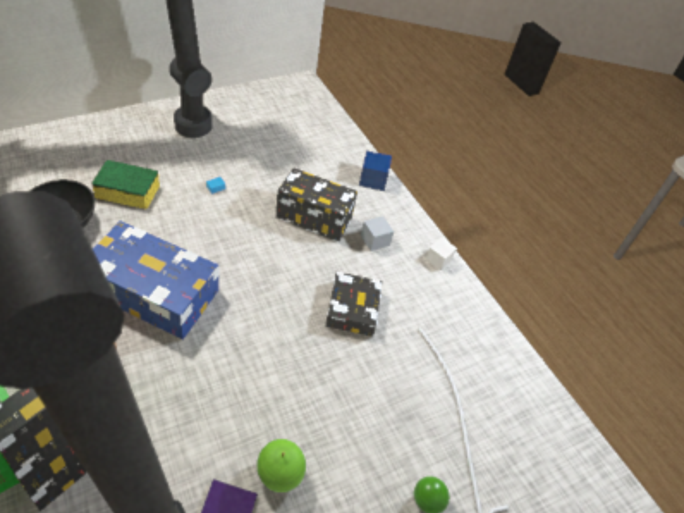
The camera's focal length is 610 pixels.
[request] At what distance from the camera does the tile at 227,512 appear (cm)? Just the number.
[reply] 75.1
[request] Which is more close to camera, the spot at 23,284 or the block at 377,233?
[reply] spot at 23,284
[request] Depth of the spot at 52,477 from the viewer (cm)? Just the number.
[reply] 69.9
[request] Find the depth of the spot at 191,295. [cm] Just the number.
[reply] 86.8
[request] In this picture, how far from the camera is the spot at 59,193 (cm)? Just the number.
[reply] 100.8
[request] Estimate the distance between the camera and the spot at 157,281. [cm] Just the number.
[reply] 87.5
